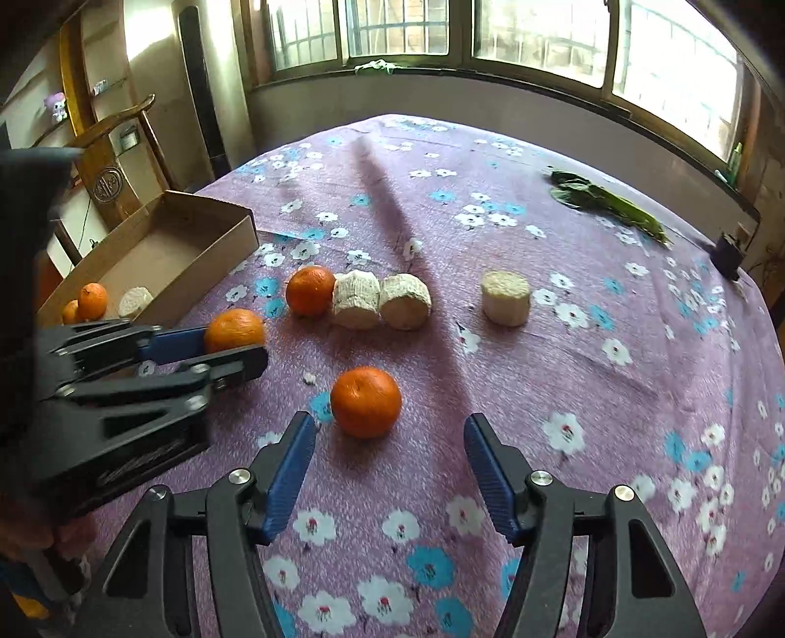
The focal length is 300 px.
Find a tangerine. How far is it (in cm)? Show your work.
Location: (366, 402)
Endpoints: (330, 402), (402, 402)
Apparent size = 402 - 330 = 72 px
True size ≈ 3.3 cm
Depth = focal length * true size / apparent size = 300 * 3.3 / 72 = 13.8 cm
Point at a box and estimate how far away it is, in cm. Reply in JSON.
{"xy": [181, 242], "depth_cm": 26.1}
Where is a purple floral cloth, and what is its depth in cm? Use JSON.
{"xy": [641, 373], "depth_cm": 15.6}
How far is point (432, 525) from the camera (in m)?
0.118
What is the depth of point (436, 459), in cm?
13.8
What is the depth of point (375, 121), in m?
0.508
